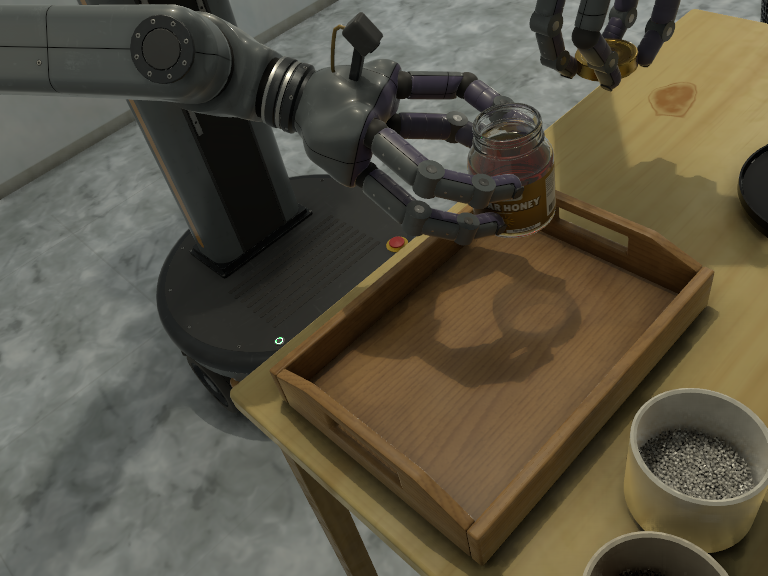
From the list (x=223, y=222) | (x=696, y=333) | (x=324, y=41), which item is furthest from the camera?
(x=324, y=41)

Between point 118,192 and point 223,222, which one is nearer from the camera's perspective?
point 223,222

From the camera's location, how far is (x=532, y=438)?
0.573 meters

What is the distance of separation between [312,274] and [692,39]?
0.836m

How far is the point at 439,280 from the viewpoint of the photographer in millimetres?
715

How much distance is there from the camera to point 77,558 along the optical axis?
1.421 meters

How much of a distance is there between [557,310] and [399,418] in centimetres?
18.2

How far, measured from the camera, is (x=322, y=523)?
87.4cm

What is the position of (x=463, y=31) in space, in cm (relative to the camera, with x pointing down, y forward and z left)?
(-96.3, 266.2, -29.8)

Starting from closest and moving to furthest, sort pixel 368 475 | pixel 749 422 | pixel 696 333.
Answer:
pixel 749 422, pixel 368 475, pixel 696 333

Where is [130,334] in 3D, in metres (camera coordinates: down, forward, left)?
(0.121, 1.842, 0.658)

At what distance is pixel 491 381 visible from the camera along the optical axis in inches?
24.36

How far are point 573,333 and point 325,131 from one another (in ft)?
0.932

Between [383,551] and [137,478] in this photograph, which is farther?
[137,478]

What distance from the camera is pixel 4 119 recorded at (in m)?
2.310

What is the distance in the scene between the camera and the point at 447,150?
2.158m

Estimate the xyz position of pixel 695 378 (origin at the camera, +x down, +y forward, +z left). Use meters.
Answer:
(0.076, 0.596, -0.262)

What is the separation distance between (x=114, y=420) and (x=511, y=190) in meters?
1.379

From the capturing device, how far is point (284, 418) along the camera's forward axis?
641 mm

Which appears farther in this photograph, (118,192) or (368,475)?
(118,192)

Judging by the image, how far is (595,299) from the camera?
2.173 feet

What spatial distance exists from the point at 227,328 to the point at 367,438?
3.079ft

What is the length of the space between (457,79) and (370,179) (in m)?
0.120
